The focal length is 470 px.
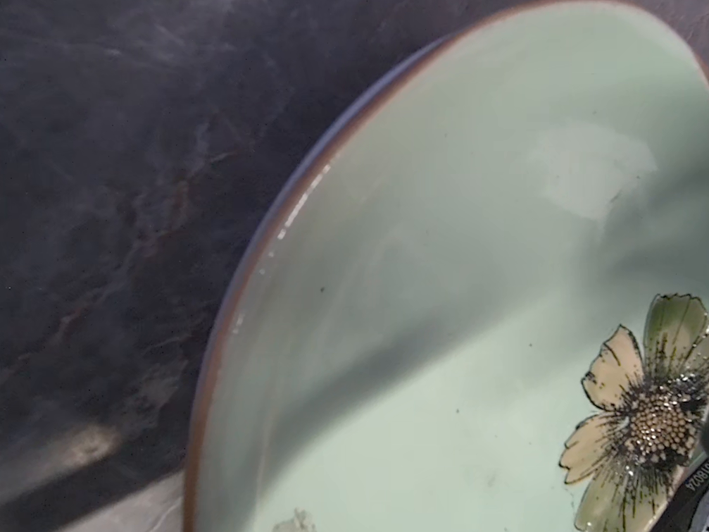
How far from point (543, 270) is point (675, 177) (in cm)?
5.2

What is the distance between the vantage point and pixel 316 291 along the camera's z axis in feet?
0.328

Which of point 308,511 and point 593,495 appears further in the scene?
point 593,495

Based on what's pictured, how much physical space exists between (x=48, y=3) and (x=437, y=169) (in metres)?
0.075

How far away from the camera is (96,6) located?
95 millimetres

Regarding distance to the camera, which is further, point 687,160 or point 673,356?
point 673,356

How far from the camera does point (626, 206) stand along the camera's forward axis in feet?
0.463

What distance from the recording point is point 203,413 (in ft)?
0.269

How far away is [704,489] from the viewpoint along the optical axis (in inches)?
9.79

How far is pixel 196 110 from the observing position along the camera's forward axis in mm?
105

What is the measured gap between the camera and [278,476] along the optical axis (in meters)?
0.106

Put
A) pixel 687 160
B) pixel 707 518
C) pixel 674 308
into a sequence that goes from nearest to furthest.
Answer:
1. pixel 687 160
2. pixel 674 308
3. pixel 707 518

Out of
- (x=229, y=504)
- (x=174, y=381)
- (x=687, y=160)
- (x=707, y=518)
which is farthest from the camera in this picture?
(x=707, y=518)

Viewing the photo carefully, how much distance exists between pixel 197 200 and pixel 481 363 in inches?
3.41

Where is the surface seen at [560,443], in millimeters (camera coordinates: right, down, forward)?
(74, 60, 159)

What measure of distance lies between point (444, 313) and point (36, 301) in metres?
0.088

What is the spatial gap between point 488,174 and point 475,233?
0.048 ft

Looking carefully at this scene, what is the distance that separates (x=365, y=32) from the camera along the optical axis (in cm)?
11.5

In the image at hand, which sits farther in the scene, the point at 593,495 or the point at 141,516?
the point at 593,495

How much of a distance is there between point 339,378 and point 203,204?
0.153 ft

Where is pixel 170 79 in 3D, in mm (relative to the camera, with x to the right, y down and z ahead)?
(-35, -34, 101)

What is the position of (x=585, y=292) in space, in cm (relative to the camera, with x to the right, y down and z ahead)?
(7.7, 0.8, 14.8)

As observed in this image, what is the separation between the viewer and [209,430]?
0.271 feet
